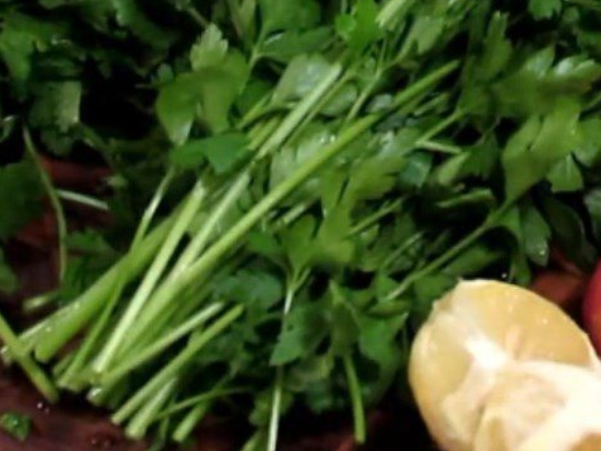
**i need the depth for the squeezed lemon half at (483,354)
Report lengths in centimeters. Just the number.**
84.7

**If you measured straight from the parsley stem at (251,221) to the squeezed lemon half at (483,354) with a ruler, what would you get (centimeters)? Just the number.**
8.6

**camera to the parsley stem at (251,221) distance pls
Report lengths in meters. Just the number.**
0.868

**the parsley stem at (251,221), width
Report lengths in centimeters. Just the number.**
0.5

